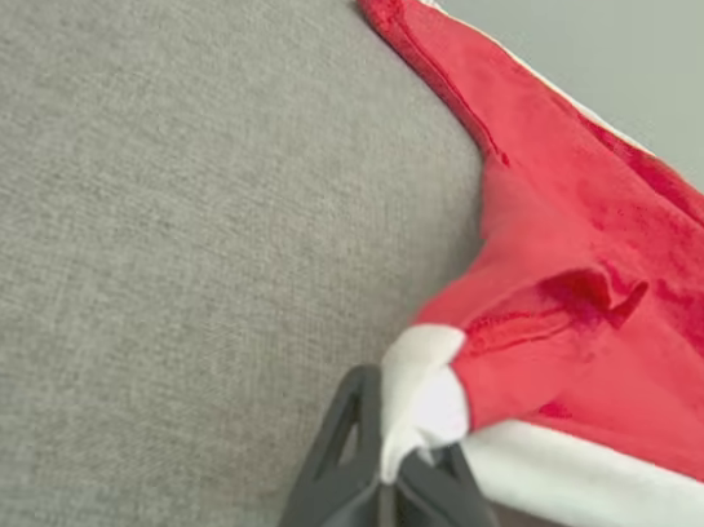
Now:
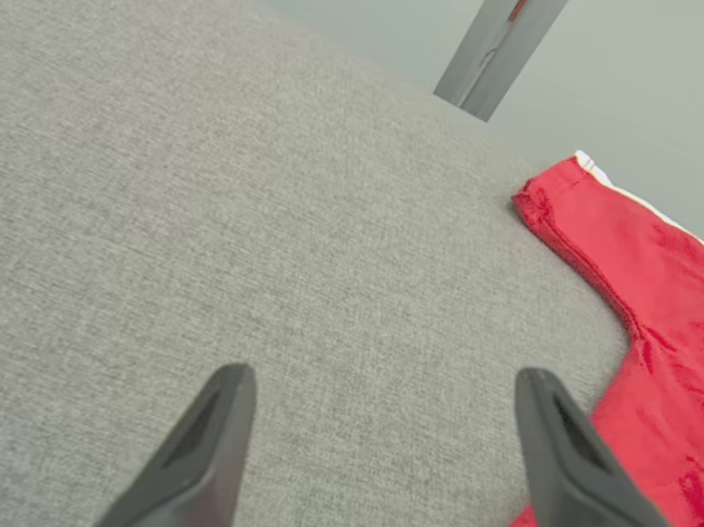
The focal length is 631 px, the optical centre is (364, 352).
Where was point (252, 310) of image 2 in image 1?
out of view
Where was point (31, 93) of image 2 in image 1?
out of view
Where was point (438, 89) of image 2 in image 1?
out of view
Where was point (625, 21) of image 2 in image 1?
out of view
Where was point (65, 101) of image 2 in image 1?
out of view
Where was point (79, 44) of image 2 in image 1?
out of view
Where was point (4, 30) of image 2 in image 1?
out of view
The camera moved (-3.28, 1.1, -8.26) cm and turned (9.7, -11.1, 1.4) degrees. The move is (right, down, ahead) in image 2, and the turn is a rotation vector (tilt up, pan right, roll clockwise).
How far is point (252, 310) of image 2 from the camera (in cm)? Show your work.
In image 1: out of view, so can't triangulate
Depth ≈ 20.4 cm
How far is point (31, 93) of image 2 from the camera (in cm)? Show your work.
In image 1: out of view, so can't triangulate
Depth ≈ 22.4 cm
